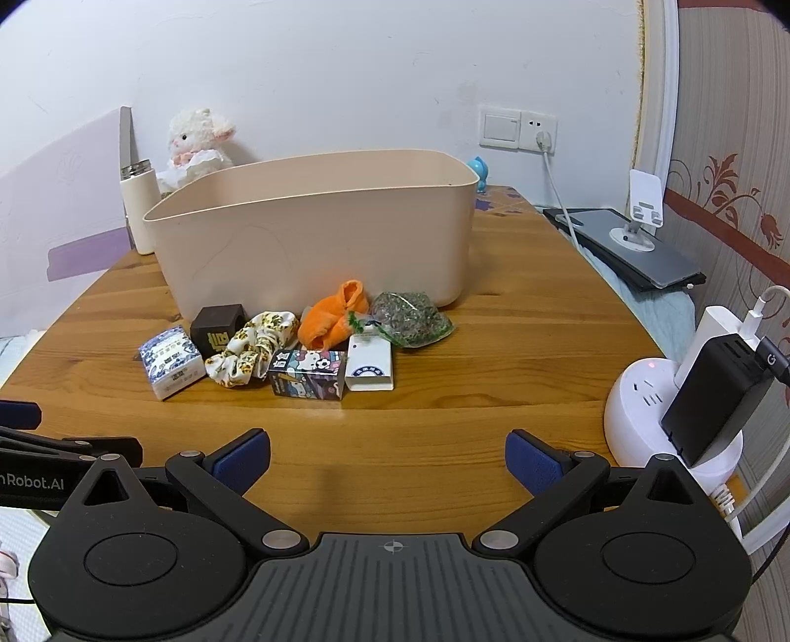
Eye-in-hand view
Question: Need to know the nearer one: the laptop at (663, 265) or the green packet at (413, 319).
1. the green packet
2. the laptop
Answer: 1

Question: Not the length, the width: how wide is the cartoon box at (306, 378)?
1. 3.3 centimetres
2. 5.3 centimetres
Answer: 1

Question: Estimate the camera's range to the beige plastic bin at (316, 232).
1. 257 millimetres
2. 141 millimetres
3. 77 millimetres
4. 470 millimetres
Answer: 1

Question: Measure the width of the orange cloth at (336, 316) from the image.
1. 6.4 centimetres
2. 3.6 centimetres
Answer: 2

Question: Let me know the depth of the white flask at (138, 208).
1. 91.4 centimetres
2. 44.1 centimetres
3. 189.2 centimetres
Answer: 2

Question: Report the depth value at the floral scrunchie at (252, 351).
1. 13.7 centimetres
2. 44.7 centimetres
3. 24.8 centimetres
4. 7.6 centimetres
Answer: 3

